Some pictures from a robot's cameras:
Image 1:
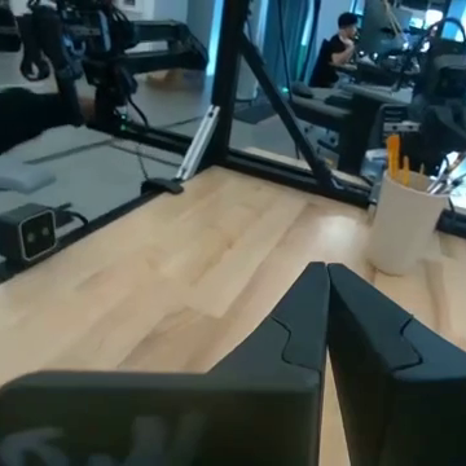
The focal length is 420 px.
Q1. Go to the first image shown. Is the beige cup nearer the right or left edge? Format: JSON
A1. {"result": "right"}

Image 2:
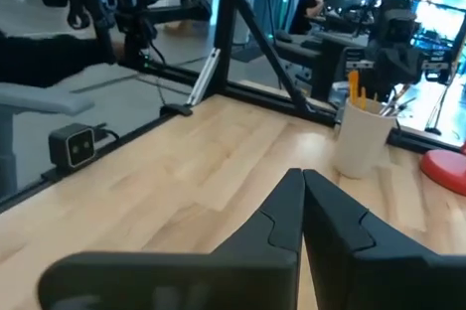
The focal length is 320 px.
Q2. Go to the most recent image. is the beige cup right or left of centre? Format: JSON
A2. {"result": "right"}

